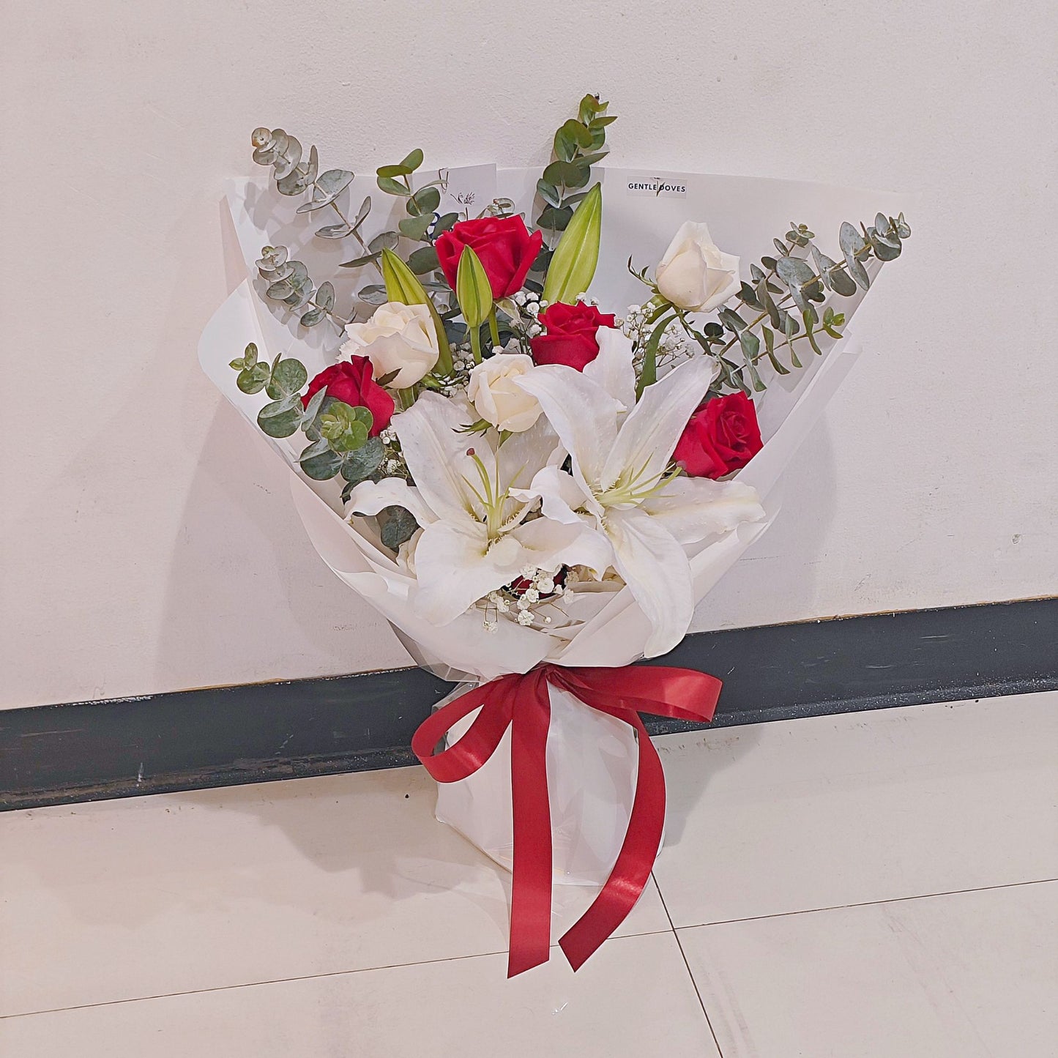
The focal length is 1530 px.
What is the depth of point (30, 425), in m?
1.141
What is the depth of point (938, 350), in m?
1.233
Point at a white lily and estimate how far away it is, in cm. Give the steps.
Location: (635, 477)
Endpoints: (600, 332), (689, 623)
Apparent size = sqrt((689 - 600)**2 + (623 - 332)**2) = 304 px
Physical size ~ 19.1 cm
Distance from the camera = focal length * physical size / apparent size = 1530 * 19.1 / 304 = 96.1 cm
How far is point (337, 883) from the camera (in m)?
1.157
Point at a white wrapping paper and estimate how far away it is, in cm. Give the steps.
Location: (606, 616)
Endpoints: (495, 859), (606, 171)
Apparent size = sqrt((606 - 495)**2 + (859 - 171)**2) = 697 px
Physical size ~ 49.5 cm
Distance from the camera = focal length * physical size / apparent size = 1530 * 49.5 / 697 = 108.7 cm
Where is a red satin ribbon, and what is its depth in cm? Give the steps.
Location: (532, 785)
Endpoints: (545, 960), (579, 668)
Apparent size = sqrt((579 - 545)**2 + (960 - 668)**2) = 294 px
Physical size ~ 20.4 cm
Distance from the camera = focal length * physical size / apparent size = 1530 * 20.4 / 294 = 106.2 cm
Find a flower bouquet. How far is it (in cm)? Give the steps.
Location: (543, 451)
Endpoints: (575, 965), (581, 102)
Apparent size = sqrt((581 - 575)**2 + (965 - 102)**2) = 863 px
Physical size ~ 58.1 cm
Distance from the camera = focal length * physical size / apparent size = 1530 * 58.1 / 863 = 103.0 cm
